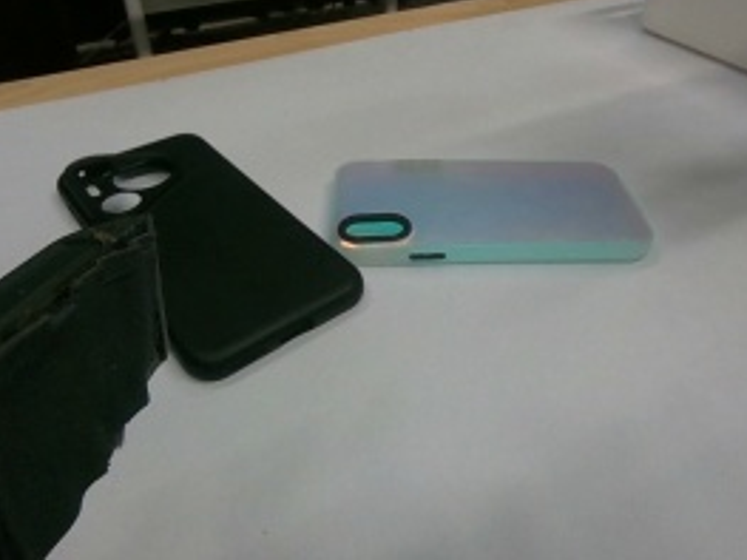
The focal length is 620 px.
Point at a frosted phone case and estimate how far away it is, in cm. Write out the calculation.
Position in the image: (424, 211)
Edges: (336, 211), (640, 211)
Size in the image = 640 - 336 = 304 px
Real size ≈ 14.7 cm
Distance from the camera = focal length * real size / size in the image = 620 * 14.7 / 304 = 30.0 cm
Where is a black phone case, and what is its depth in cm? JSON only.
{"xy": [259, 282], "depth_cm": 24.8}
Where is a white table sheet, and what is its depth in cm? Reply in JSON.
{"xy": [535, 410], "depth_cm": 21.4}
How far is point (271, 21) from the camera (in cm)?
217.1
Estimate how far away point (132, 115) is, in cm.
37.9
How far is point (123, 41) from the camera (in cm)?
180.7
